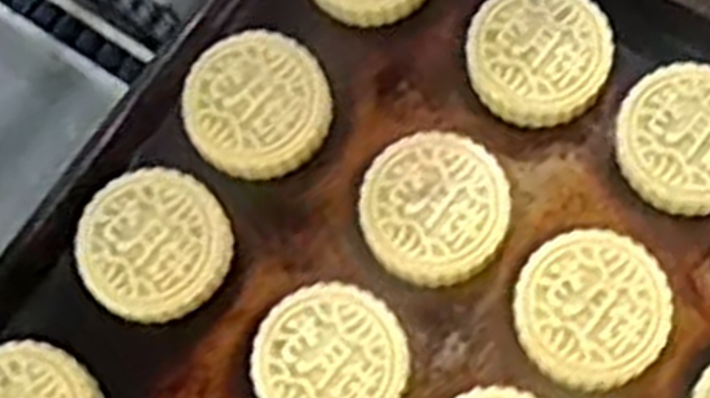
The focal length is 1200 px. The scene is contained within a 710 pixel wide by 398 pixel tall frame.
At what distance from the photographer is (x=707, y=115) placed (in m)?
0.566

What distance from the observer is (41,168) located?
0.663 meters

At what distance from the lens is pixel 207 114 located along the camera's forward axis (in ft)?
1.982

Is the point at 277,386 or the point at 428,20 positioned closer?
the point at 277,386

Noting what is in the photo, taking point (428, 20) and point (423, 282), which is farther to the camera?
point (428, 20)

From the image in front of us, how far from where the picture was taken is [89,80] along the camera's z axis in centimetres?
65.7

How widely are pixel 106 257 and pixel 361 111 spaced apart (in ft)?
0.479

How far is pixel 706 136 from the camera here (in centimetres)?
56.3

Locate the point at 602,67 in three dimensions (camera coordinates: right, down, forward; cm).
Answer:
(12.3, -6.5, 58.6)

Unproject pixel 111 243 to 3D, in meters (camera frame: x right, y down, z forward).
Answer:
(-0.116, 0.021, 0.591)

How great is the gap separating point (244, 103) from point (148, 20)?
0.092m

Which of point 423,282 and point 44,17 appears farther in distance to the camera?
point 44,17

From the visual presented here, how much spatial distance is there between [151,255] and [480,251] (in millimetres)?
158

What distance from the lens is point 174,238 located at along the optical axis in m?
0.588

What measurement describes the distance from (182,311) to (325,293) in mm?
70

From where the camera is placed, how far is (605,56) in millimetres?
587

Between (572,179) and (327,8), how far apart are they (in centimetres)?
15.6

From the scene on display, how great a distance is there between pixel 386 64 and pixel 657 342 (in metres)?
0.204

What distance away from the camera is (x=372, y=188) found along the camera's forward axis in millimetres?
582

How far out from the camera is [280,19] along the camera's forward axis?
0.635 metres

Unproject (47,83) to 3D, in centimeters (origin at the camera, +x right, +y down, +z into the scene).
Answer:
(-16.8, -6.4, 67.3)
